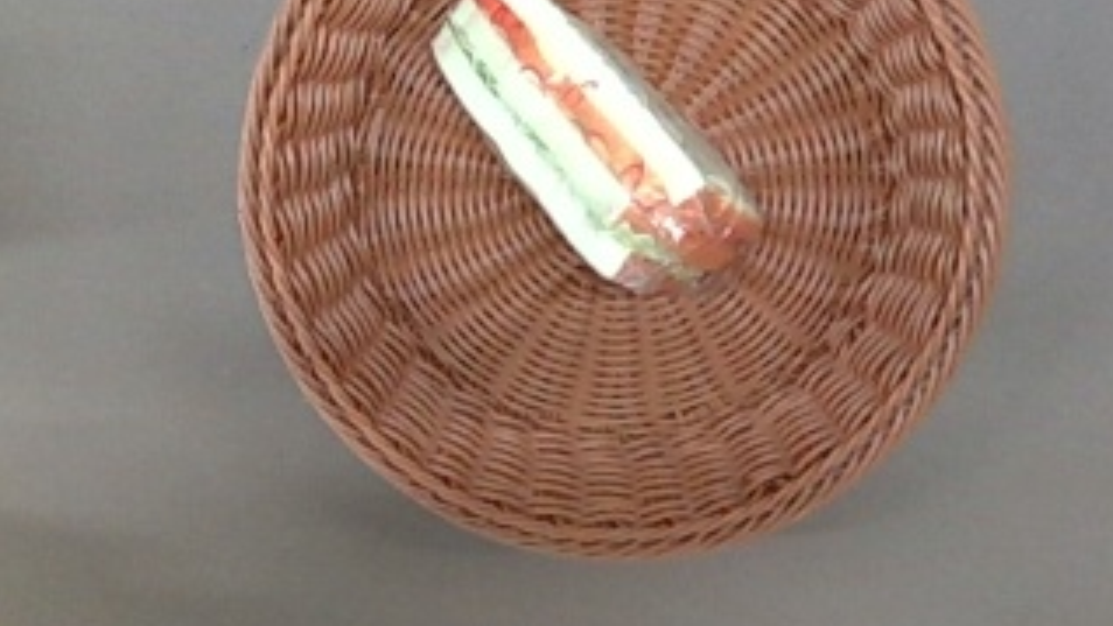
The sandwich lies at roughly 18 inches from the camera.
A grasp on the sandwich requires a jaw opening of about 2 inches.
